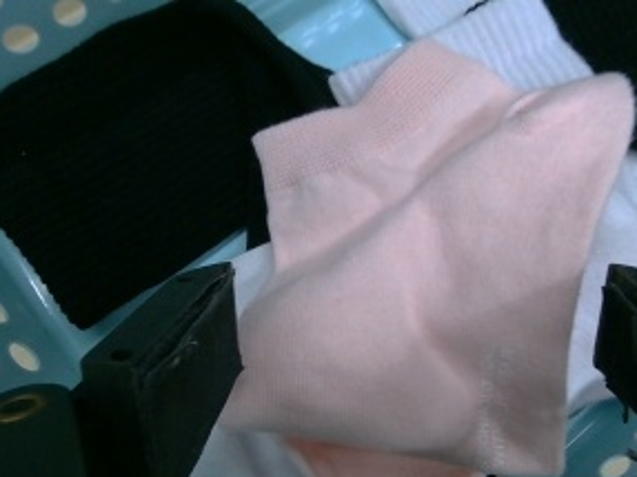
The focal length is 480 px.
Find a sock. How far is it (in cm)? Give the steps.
Pixel: (105, 160)
Edges: (7, 233), (292, 53)
Size in pixels = sqrt((292 - 7)^2 + (233 - 53)^2) = 337 px
Physical size: about 9.5 cm
Depth = focal length * physical size / size in pixels = 480 * 9.5 / 337 = 13.5 cm
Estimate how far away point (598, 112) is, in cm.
10.8
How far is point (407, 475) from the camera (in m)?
0.118
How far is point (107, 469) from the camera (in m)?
0.066
